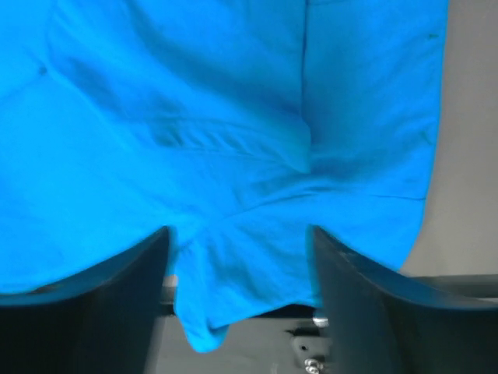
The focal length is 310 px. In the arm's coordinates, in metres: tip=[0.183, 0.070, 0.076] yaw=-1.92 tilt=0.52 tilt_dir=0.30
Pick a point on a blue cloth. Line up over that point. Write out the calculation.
Blue cloth: at (237, 124)
Where the gripper would land: (274, 179)
Gap right in the image ≈ -0.024 m
Gap up in the image ≈ 0.035 m
Image right, in the arm's axes = (cos(yaw), sin(yaw)) = (cos(-1.92), sin(-1.92)) = (-0.342, -0.940)
Image up, in the arm's axes = (-sin(yaw), cos(yaw)) = (0.940, -0.342)
Move = gap right · image right + gap up · image up = -0.024 · (-0.342, -0.940) + 0.035 · (0.940, -0.342) = (0.041, 0.011) m
New position = tip + move = (0.183, 0.070) + (0.041, 0.011) = (0.224, 0.081) m
Length of the move = √(0.041² + 0.011²) = 0.042 m
Lined up before the move (within 0.02 m)? 0.042 ≥ 0.02, so no
